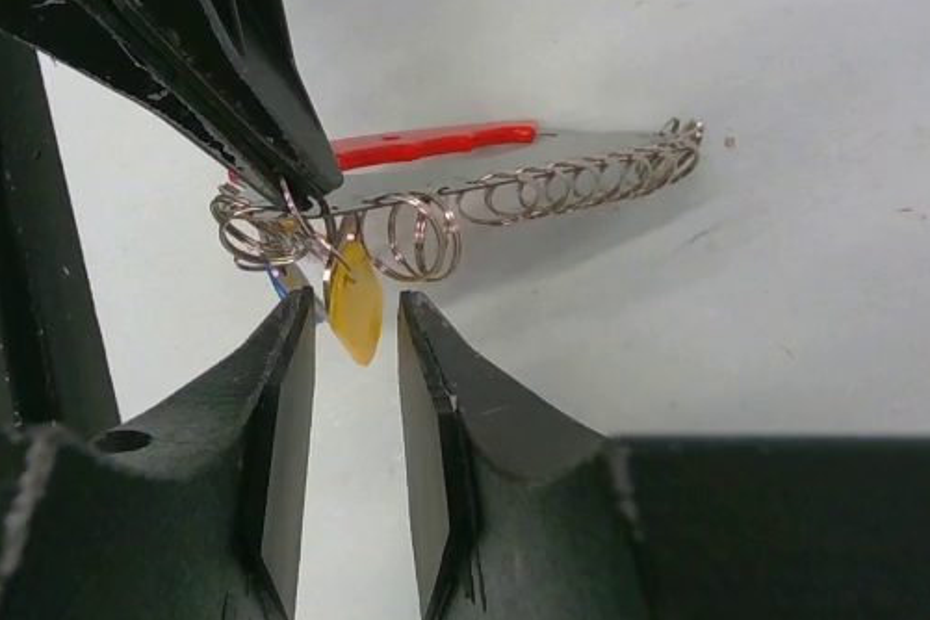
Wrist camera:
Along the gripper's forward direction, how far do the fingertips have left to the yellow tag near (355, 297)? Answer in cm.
1.3 centimetres
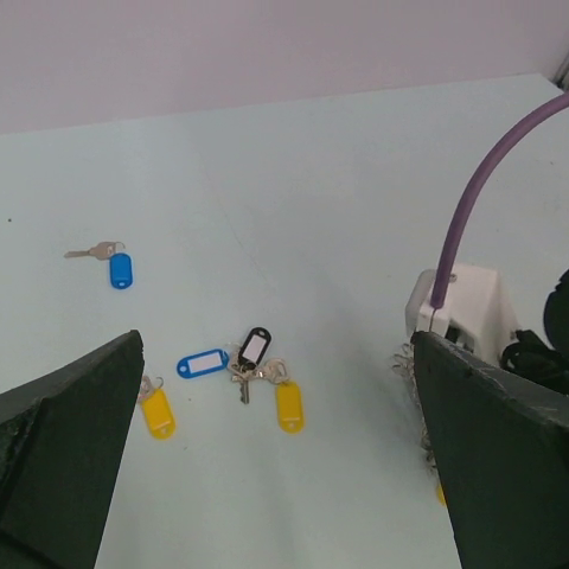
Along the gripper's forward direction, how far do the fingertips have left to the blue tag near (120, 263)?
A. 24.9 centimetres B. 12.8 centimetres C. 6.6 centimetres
A
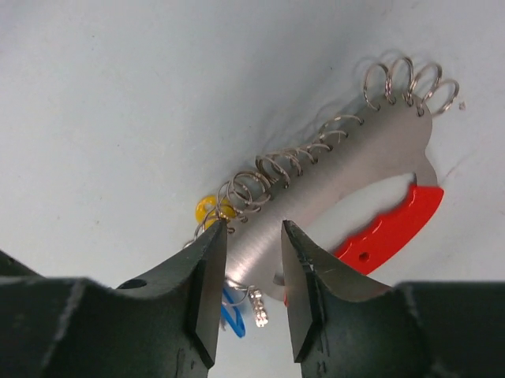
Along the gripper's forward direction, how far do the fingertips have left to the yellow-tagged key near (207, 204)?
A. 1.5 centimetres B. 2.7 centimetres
B
